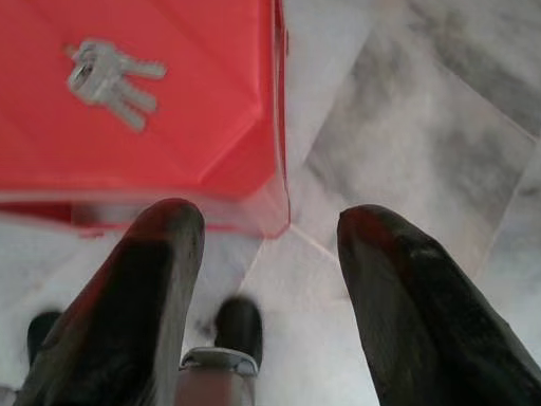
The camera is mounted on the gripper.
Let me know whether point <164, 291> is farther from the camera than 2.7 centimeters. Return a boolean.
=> true
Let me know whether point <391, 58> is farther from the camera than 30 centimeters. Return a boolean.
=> true
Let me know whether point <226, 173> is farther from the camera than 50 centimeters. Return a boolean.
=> false
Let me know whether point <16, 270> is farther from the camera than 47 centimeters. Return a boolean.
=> true
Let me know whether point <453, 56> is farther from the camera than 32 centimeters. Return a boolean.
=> true
